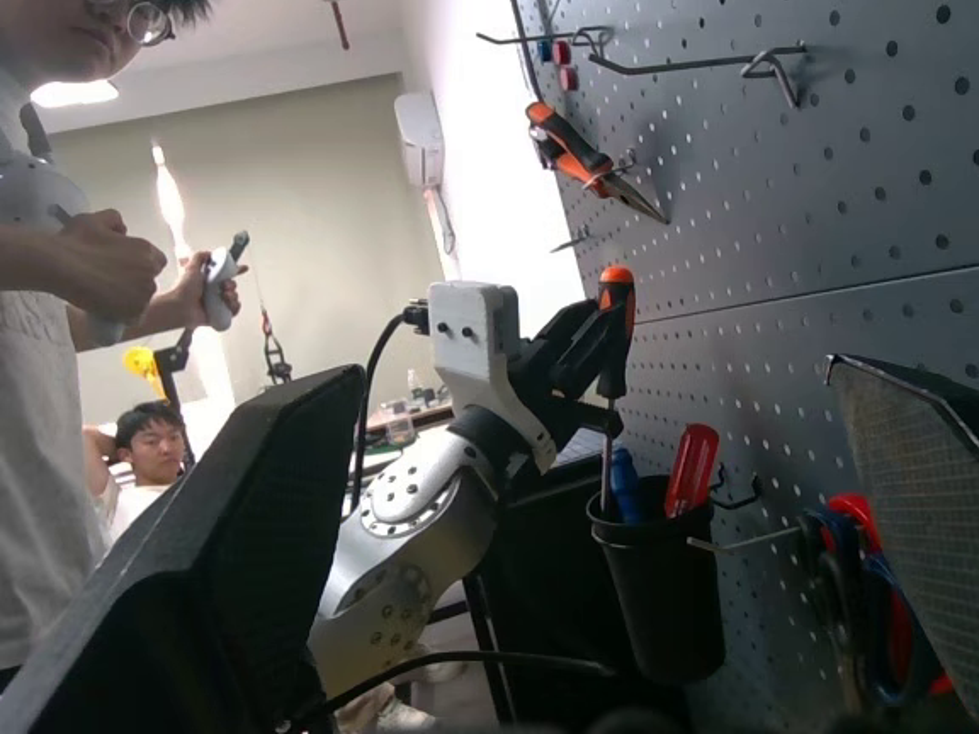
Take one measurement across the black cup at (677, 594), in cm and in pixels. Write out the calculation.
Actual size ≈ 12.6 cm
Edge pixels: (639, 481), (706, 676)
Size in the image = √((706 − 639)² + (676 − 481)²) = 206 px
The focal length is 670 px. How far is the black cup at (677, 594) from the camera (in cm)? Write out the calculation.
Depth = focal length × actual size / size in the image = 670 × 12.6 / 206 = 41.0 cm
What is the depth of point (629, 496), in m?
0.435
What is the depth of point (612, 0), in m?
0.455
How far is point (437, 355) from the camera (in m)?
0.390
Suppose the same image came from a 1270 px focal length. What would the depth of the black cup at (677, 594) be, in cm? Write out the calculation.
Depth = focal length × actual size / size in the image = 1270 × 12.6 / 206 = 77.7 cm
